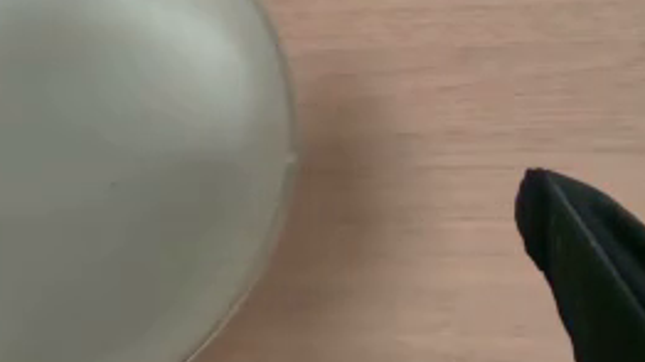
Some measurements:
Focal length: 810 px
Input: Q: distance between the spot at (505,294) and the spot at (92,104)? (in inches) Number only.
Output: 5
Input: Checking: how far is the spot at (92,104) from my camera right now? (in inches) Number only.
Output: 9
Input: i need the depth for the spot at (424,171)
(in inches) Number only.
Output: 9
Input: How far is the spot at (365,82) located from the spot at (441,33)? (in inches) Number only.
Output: 1
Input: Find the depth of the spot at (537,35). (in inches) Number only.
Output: 9
